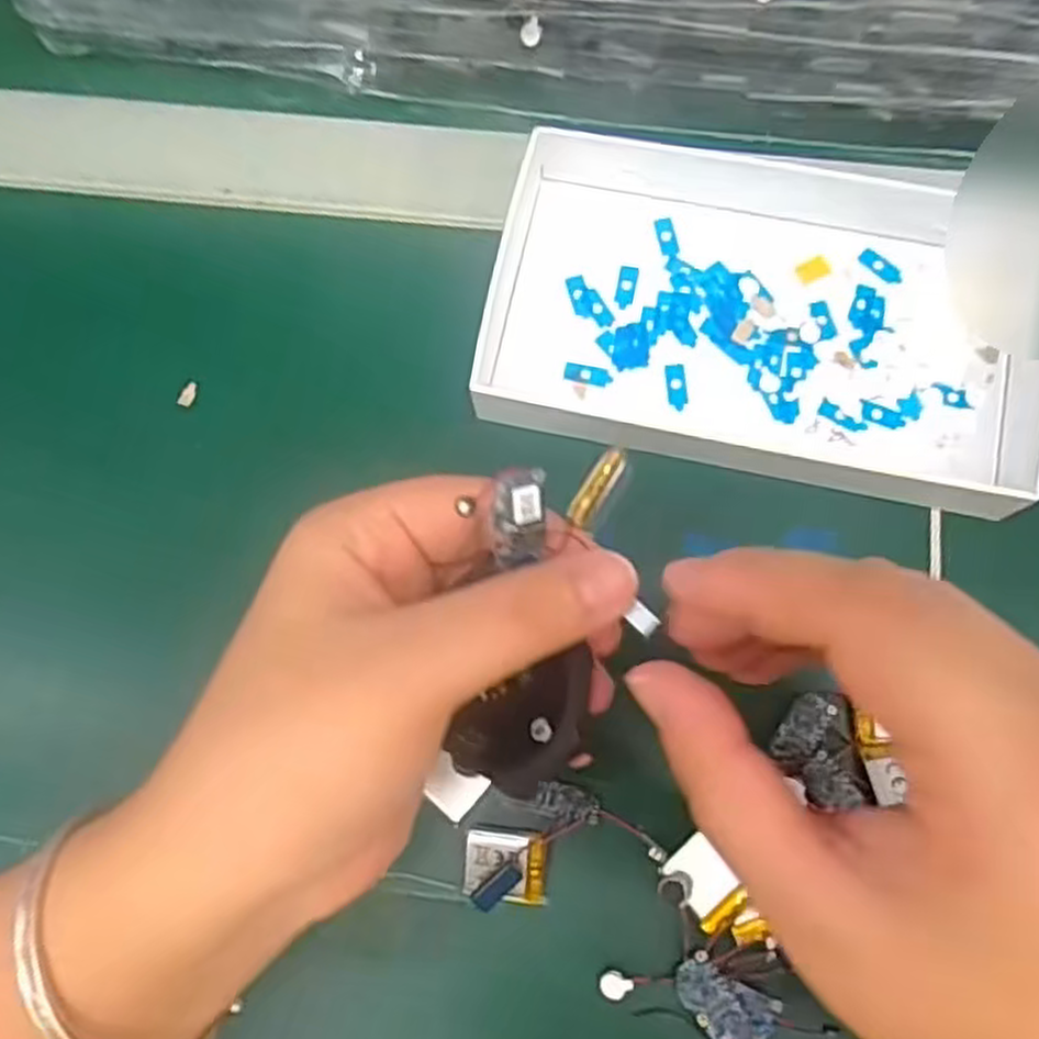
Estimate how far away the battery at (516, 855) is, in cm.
25.2
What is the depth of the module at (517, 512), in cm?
19.1
